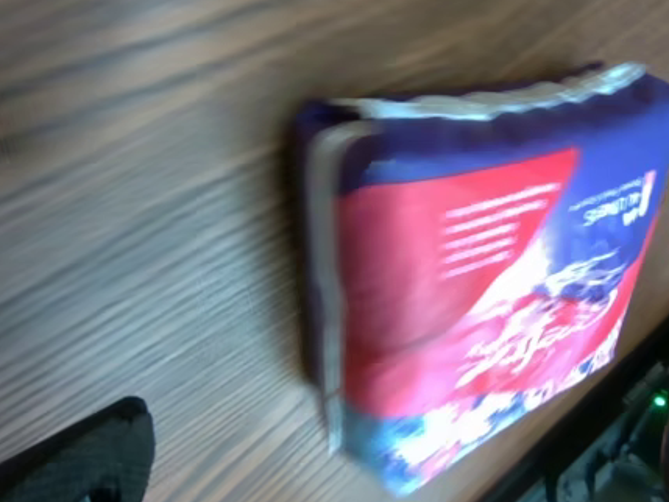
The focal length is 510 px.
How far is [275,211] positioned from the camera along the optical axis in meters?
0.158

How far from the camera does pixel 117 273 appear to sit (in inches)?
5.63

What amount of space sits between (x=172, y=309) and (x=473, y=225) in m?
0.091

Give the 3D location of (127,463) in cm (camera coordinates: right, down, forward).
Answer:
(-3.6, 3.7, 9.3)

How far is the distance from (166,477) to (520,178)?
0.155 m

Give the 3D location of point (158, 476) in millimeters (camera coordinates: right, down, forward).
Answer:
(-60, 77, 182)

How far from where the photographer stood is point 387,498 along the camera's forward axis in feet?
0.886

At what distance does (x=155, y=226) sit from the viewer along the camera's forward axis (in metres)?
0.142

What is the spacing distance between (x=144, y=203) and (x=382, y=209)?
63 millimetres

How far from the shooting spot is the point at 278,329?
0.180 meters

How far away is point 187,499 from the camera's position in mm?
195

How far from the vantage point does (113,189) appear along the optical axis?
133mm

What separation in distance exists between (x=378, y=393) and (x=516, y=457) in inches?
9.51

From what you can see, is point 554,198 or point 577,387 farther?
point 577,387

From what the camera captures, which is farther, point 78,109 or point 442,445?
point 442,445

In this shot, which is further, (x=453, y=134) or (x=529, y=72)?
(x=529, y=72)

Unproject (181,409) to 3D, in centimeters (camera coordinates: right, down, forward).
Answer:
(-4.9, 5.2, 17.4)

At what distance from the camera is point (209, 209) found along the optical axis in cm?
14.7

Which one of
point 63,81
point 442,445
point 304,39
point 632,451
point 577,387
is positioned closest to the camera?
point 63,81

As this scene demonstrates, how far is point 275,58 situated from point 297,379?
0.116 m

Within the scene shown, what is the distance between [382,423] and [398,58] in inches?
4.44

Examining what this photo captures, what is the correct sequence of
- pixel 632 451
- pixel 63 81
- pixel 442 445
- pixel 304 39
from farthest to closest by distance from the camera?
pixel 632 451
pixel 442 445
pixel 304 39
pixel 63 81

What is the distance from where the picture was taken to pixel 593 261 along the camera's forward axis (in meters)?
0.157
